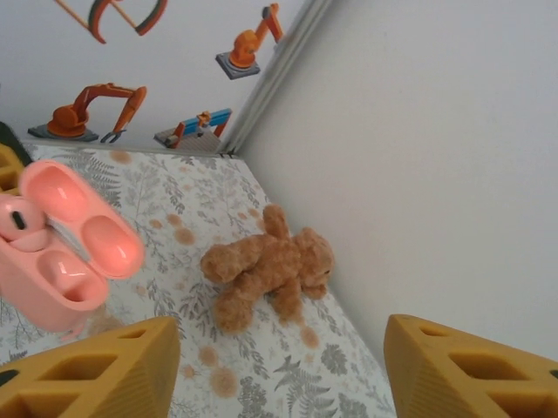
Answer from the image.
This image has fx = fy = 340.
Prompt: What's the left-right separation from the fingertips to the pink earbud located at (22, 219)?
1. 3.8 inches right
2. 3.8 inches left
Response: 2

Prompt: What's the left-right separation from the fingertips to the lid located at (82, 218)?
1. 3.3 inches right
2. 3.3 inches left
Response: 2

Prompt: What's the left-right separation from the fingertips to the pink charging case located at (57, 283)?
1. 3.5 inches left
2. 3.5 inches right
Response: 1

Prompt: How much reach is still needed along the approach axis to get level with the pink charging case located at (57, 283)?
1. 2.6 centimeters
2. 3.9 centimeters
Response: 2

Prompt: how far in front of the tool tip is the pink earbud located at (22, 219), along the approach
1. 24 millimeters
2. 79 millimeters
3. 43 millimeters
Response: 3

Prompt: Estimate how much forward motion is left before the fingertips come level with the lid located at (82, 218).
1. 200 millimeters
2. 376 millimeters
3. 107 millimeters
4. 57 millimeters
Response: 4

